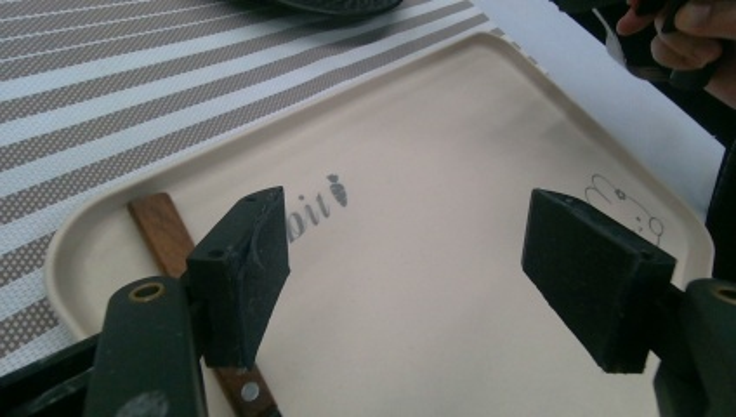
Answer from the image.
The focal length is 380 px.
[request] What's the camera depth reading for the spot at (377, 280)?
[reply] about 18.7 cm
[request] What's the z-distance of the spot at (167, 252) from the camera?
[reply] about 14.5 cm
[request] Which of the spot at (417, 131) and the spot at (32, 134) is at the greater distance from the camera?
[reply] the spot at (417, 131)
[request] What's the as-the-crow-flies distance from the spot at (426, 66) to the spot at (32, 134)?
[reply] about 24.6 cm
[request] What depth would a depth sensor at the camera report for the spot at (348, 86)?
[reply] about 23.7 cm
[request] Find the distance between the spot at (426, 66) and the camera.
[reply] about 29.5 cm
